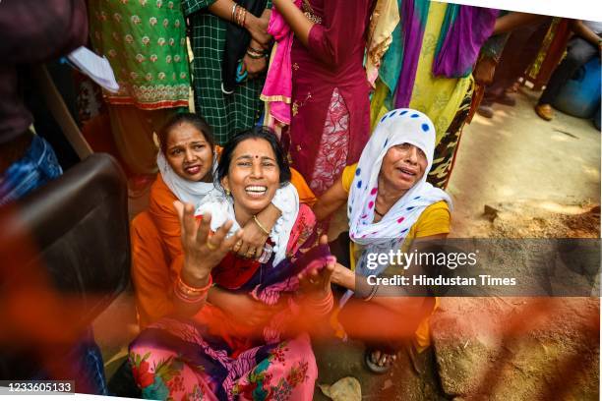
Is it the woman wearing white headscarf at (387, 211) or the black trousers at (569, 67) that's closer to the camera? the woman wearing white headscarf
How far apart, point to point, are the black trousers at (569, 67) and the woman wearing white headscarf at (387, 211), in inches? approximately 89.1 inches
